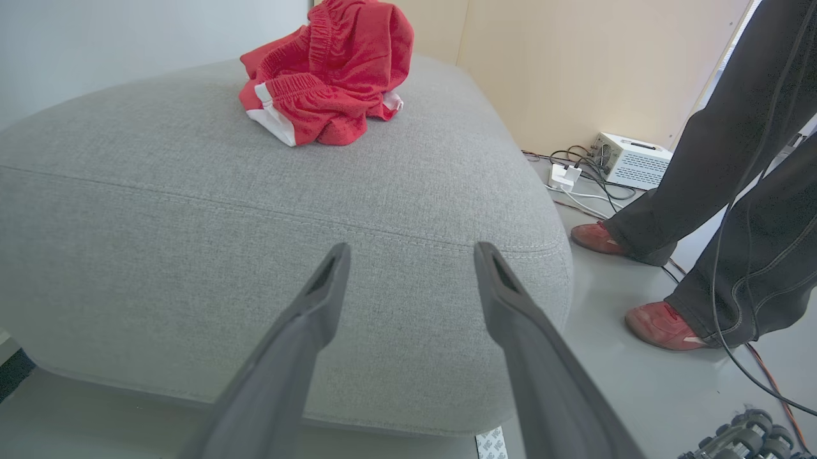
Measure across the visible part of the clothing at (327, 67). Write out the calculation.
True size ~ 10.2 cm
Edges: (300, 27), (366, 124)
Size in pixels = sqrt((366 - 300)**2 + (124 - 27)**2) = 117 px
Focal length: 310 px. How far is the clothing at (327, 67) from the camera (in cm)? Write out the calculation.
Depth = focal length * true size / size in pixels = 310 * 10.2 / 117 = 27.0 cm
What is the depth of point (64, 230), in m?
0.202
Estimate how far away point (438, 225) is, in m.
0.234
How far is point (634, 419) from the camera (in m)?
0.464
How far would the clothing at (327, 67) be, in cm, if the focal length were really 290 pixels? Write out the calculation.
Depth = focal length * true size / size in pixels = 290 * 10.2 / 117 = 25.3 cm
